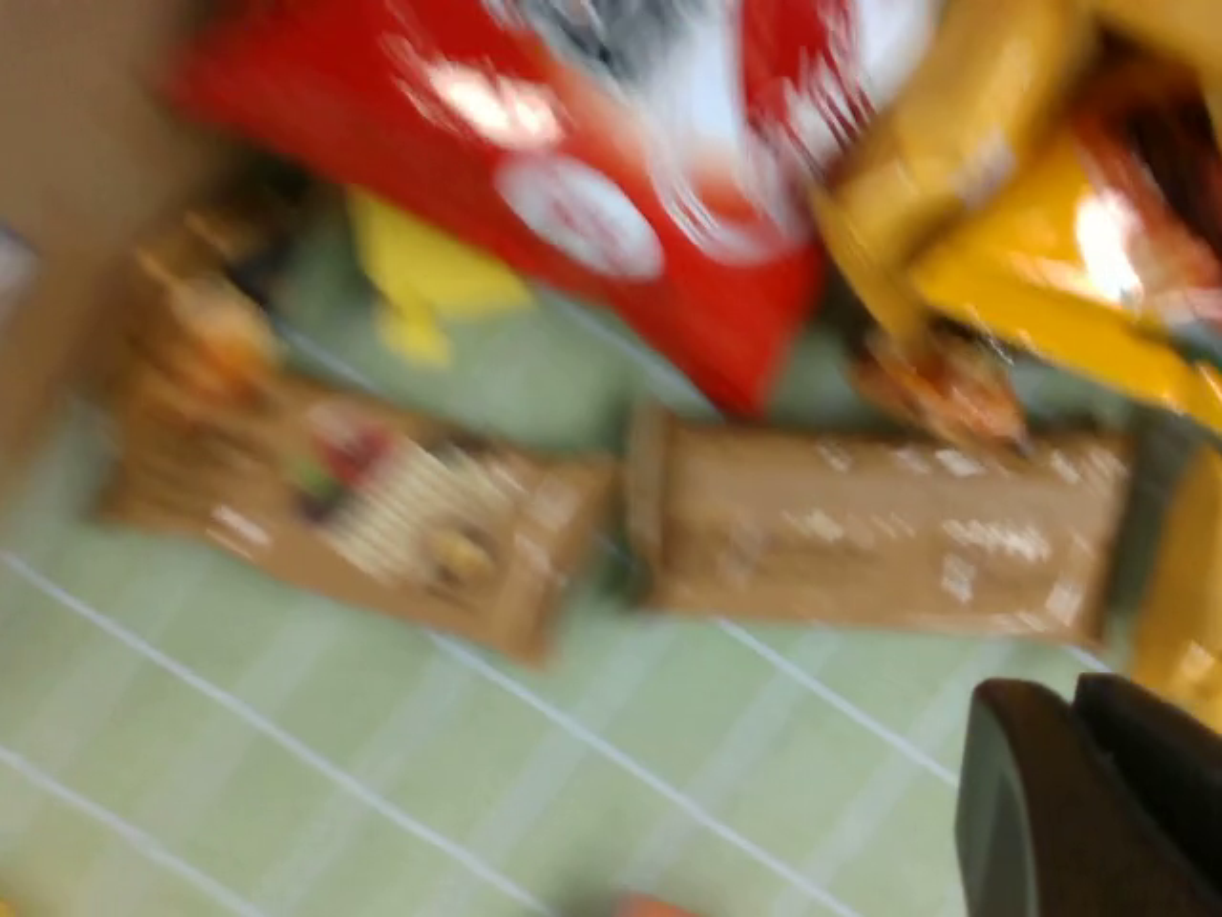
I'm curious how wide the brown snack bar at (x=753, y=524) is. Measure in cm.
4.6
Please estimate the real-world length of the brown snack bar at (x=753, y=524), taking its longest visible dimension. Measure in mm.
119
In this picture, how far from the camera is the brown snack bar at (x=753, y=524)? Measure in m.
0.285
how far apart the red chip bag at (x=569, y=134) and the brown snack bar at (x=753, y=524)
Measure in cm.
11.3
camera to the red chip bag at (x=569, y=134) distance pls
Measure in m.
0.209
